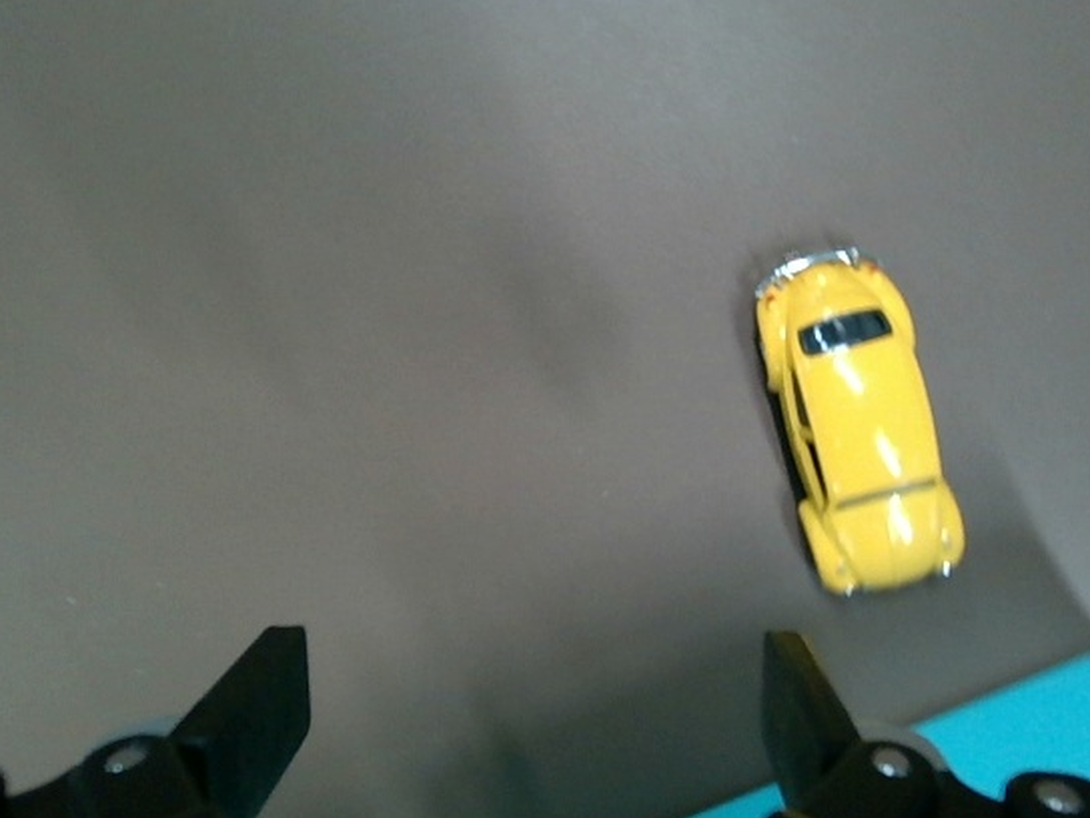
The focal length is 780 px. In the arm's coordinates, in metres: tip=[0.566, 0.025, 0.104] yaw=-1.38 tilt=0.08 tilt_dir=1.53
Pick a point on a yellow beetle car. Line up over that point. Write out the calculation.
Yellow beetle car: pixel (880, 518)
Going straight down, the gripper lands at: (584, 507)
Gap right in the image ≈ 0.094 m
Gap up in the image ≈ 0.004 m
Image right, in the arm's axes = (cos(yaw), sin(yaw)) = (cos(-1.38), sin(-1.38)) = (0.190, -0.982)
Image up, in the arm's axes = (-sin(yaw), cos(yaw)) = (0.982, 0.190)
Move = gap right * image right + gap up * image up = 0.094 * (0.190, -0.982) + 0.004 * (0.982, 0.190) = (0.022, -0.092) m
Goal = tip + move = (0.566, 0.025) + (0.022, -0.092) = (0.588, -0.067) m
Distance to move = sqrt(0.022^2 + (-0.092)^2) = 0.095 m
Lined up to begin with (within 0.02 m)? 0.095 >= 0.02, so no
